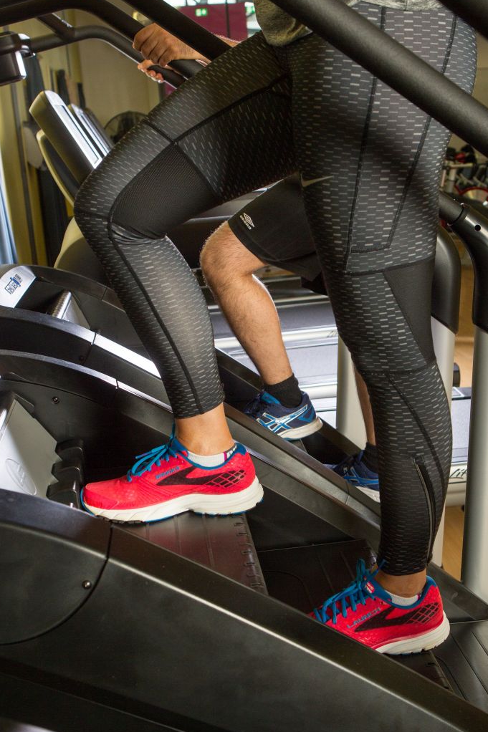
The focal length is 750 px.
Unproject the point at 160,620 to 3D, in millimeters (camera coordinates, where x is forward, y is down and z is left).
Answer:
(738, 251, 83)

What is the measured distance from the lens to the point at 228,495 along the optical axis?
3.89 feet

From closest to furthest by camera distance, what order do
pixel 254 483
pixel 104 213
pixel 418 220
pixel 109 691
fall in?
pixel 109 691
pixel 418 220
pixel 104 213
pixel 254 483

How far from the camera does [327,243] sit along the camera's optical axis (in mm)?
868

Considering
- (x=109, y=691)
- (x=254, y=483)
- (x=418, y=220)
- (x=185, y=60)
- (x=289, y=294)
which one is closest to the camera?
(x=109, y=691)

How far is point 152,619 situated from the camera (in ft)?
2.42

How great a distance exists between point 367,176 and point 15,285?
1195 mm

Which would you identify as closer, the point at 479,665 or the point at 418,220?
the point at 418,220

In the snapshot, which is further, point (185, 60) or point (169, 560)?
point (185, 60)

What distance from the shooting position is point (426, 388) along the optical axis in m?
0.94

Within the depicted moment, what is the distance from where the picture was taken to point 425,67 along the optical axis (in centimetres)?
53

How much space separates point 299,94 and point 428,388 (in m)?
0.39

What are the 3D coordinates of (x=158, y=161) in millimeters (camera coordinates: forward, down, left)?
(1004, -276, 116)

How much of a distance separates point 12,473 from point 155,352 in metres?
0.29

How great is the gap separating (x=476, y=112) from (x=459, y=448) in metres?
1.85

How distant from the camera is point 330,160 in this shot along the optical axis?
827 millimetres

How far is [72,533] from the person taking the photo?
72 cm

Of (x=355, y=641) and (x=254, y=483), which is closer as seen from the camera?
(x=355, y=641)

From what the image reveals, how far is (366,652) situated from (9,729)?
37 centimetres

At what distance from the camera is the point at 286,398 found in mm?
1816

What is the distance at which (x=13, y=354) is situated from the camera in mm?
1334

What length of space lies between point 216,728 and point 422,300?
20.9 inches

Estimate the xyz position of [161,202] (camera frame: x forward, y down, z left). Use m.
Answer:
(1.03, -0.23, 0.11)
